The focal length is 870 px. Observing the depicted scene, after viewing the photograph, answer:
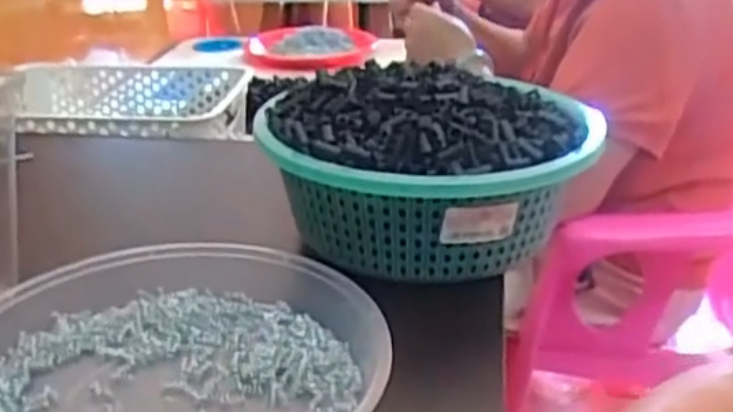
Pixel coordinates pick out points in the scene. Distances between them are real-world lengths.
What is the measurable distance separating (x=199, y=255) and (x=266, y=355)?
9.7cm

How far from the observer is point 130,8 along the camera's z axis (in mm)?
1805

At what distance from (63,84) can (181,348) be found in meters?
0.734

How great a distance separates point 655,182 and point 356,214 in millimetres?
579

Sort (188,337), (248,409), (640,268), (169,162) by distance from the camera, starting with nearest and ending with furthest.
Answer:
(248,409) < (188,337) < (169,162) < (640,268)

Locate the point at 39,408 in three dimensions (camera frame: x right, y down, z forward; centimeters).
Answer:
(-17.5, 10.8, 45.5)

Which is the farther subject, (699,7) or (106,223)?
(699,7)

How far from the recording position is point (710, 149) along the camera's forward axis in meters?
1.019

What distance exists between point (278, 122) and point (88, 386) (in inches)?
8.64

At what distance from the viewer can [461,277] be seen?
572 mm

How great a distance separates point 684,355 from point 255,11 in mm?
1677

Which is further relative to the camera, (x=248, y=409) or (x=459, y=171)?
(x=459, y=171)

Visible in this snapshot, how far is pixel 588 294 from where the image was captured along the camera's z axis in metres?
1.075

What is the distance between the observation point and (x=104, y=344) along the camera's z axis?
511 mm

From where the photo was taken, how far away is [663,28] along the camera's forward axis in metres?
0.962

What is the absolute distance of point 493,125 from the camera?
0.560m

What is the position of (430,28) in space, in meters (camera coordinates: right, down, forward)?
(0.083, -0.230, 1.130)

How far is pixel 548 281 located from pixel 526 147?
52.3 cm

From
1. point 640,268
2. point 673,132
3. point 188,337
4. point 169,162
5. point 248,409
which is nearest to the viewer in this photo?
point 248,409

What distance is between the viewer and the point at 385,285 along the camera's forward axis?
58.2cm

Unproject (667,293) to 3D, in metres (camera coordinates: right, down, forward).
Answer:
(0.370, 0.108, 1.074)

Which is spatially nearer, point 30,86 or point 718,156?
point 718,156

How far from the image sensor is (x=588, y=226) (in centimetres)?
95.5
